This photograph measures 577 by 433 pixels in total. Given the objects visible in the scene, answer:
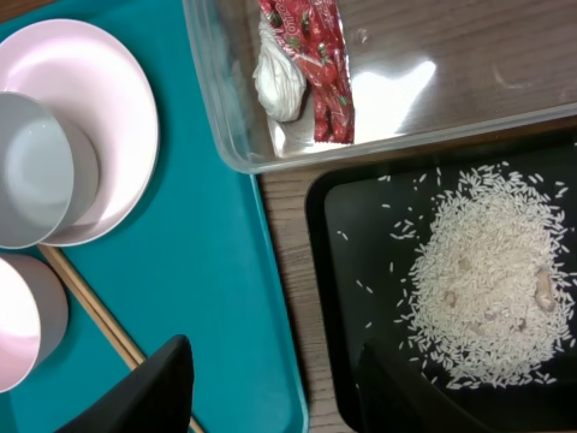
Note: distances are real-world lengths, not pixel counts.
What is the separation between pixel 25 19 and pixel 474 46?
36.3 centimetres

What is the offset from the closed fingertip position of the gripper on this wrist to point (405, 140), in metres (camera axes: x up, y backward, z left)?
(0.073, -0.105, -0.063)

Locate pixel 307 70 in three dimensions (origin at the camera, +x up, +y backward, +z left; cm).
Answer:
(10.0, -26.8, -1.3)

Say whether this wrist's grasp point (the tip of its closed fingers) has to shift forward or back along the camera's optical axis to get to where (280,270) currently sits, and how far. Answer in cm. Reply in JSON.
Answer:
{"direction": "forward", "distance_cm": 21.8}

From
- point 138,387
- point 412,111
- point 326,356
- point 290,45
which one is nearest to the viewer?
point 138,387

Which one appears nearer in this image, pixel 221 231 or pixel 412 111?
pixel 412 111

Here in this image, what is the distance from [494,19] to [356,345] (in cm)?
25.7

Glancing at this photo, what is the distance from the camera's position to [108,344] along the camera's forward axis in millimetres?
341

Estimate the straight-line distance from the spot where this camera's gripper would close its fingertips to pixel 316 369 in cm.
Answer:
23.5

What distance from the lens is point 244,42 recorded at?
0.304 meters

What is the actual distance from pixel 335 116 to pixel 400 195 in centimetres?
7.6

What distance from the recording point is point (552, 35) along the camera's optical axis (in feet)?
0.889

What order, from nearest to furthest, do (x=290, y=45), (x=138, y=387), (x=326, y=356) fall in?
(x=138, y=387), (x=290, y=45), (x=326, y=356)

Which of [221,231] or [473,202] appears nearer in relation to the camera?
[473,202]

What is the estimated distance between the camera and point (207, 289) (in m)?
0.323

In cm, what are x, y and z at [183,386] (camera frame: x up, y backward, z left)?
(-3.8, -8.7, 2.4)

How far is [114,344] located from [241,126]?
22.3 cm

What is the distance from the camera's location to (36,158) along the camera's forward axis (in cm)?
33.4

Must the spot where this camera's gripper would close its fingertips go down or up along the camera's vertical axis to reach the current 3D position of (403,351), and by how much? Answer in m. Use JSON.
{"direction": "down", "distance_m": 0.068}

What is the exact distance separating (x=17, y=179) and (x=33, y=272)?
89 mm

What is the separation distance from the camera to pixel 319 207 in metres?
0.300

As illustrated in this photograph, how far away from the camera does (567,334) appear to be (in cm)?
27.9

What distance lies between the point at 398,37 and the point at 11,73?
1.067 feet

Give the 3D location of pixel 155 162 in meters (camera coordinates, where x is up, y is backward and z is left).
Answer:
(0.043, -0.310, 0.107)

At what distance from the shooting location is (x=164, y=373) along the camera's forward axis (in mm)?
73

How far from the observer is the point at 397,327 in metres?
0.298

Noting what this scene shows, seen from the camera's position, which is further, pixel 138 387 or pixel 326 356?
pixel 326 356
